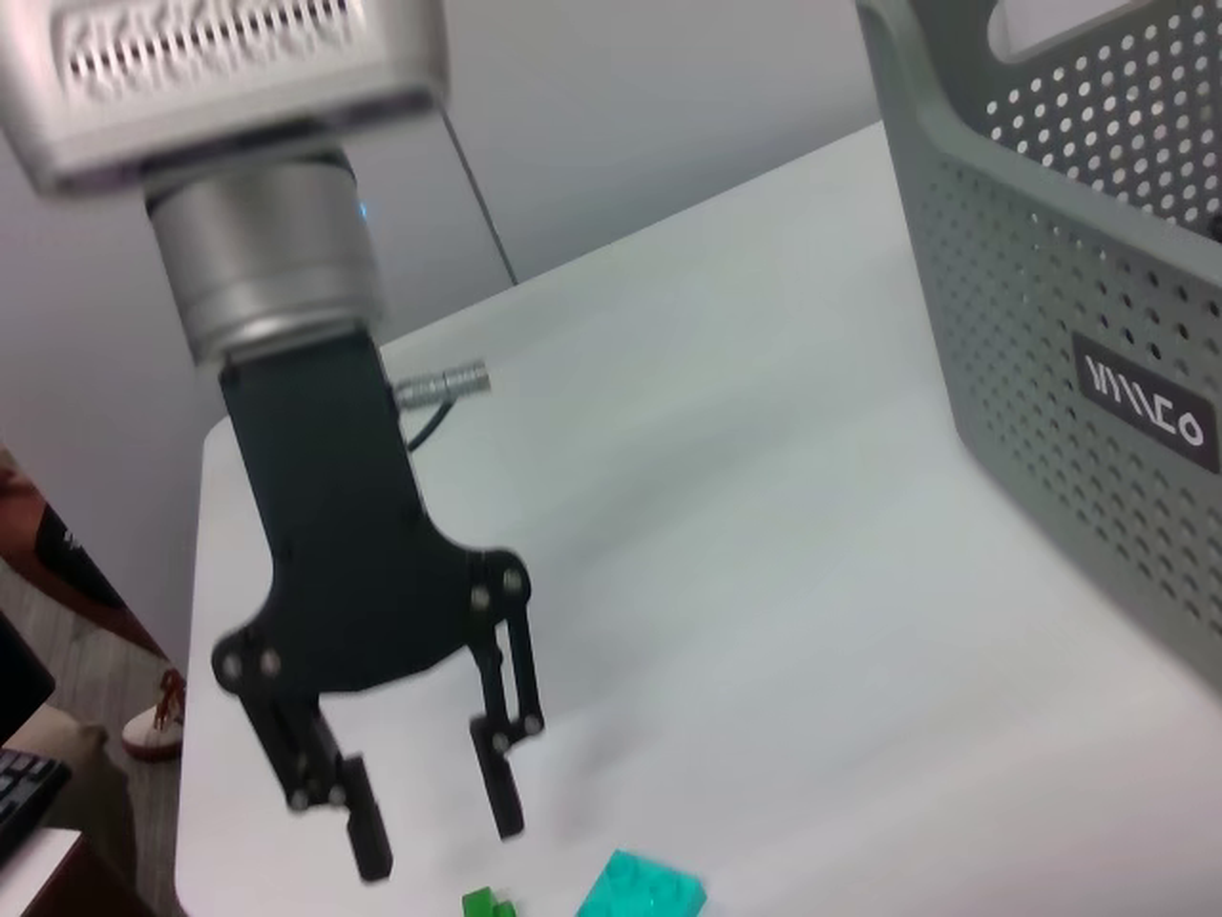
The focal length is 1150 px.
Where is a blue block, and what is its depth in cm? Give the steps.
Pixel: (634, 887)
Endpoints: (596, 883), (699, 883)
Apparent size = 699 - 596 = 103 px
True size: about 3.3 cm
Distance = focal length * true size / apparent size = 1150 * 3.3 / 103 = 36.8 cm
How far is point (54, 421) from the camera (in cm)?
82.2
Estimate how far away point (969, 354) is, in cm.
40.2
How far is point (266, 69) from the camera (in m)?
0.254
